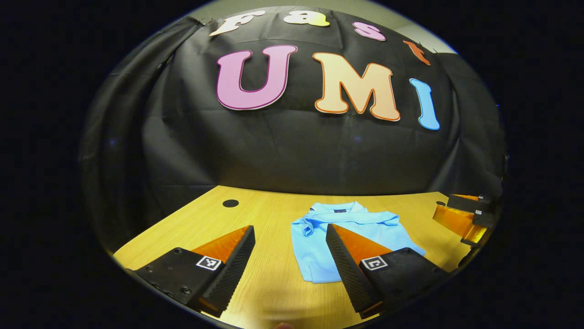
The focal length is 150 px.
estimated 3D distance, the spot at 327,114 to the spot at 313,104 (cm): 6
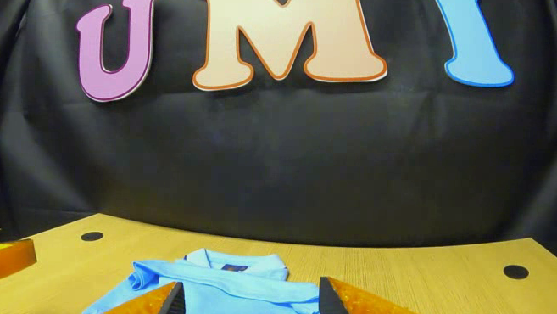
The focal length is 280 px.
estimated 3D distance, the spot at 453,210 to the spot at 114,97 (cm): 75
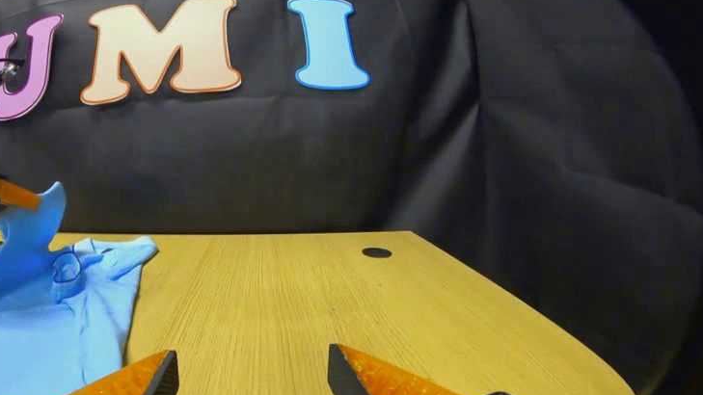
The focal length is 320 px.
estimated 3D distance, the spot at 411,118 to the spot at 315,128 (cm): 23
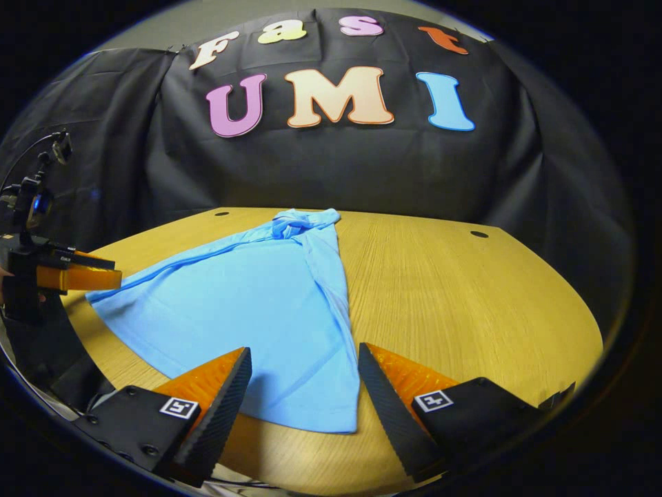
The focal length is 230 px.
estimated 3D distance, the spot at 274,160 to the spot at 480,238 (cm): 72
